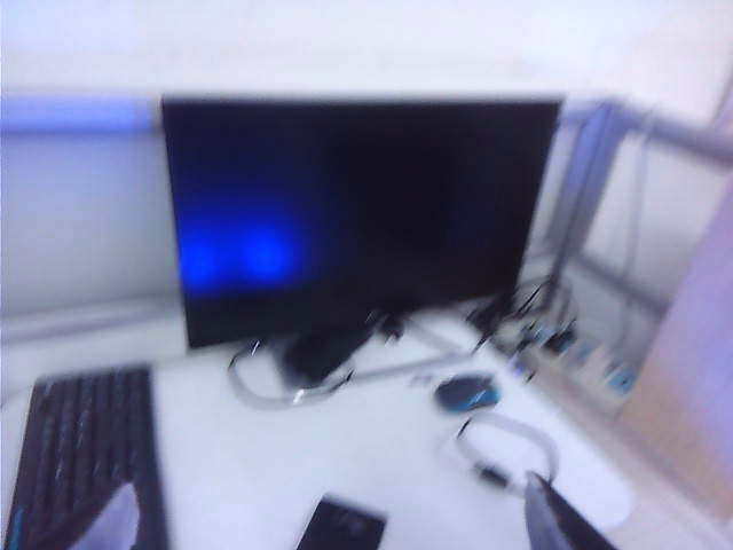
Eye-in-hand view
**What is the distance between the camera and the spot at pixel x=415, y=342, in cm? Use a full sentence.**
The distance between the lens and the spot at pixel x=415, y=342 is 90.1 cm.

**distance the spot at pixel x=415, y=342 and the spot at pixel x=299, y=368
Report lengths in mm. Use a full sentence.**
The Euclidean distance from the spot at pixel x=415, y=342 to the spot at pixel x=299, y=368 measures 218 mm.

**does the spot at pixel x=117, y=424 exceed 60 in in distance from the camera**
no

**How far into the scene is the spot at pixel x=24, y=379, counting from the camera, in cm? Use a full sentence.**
The spot at pixel x=24, y=379 appears at a camera distance of 71.4 cm.

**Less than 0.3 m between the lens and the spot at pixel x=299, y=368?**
no

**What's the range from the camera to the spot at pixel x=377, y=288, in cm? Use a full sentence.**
From where the picture was taken, the spot at pixel x=377, y=288 is about 77.3 cm away.

